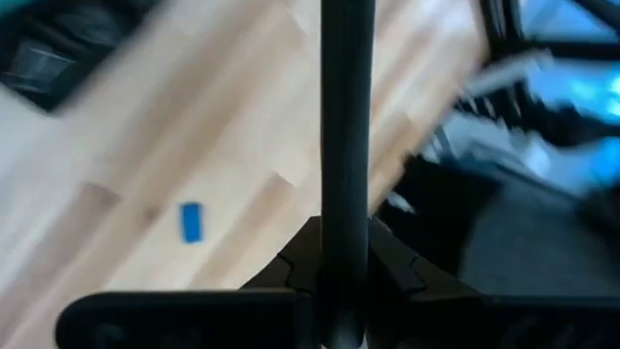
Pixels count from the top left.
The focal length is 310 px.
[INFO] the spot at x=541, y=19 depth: 59.4 cm.
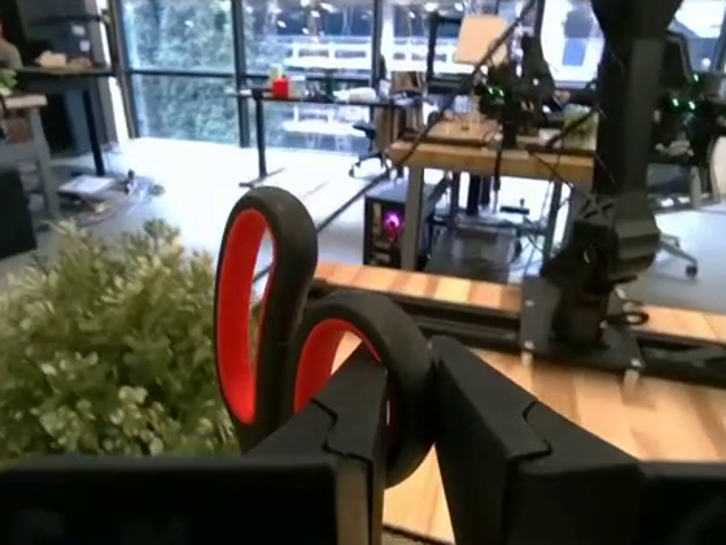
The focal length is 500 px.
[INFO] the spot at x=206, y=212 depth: 373.6 cm.
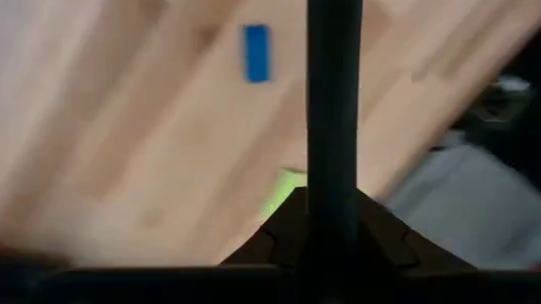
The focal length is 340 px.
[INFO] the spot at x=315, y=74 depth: 6.6 cm.
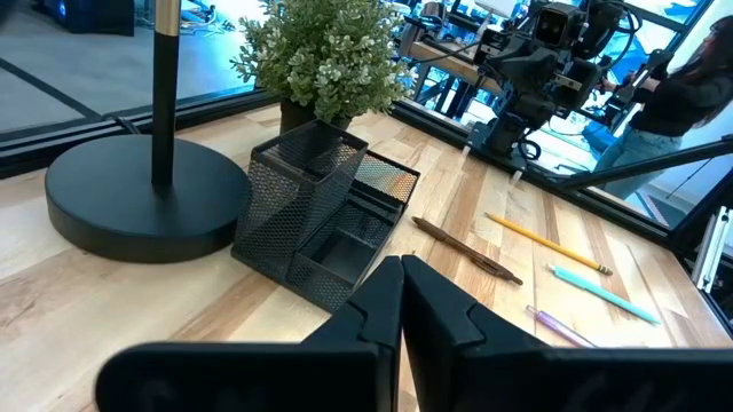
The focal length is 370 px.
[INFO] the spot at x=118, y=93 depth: 221.3 cm.
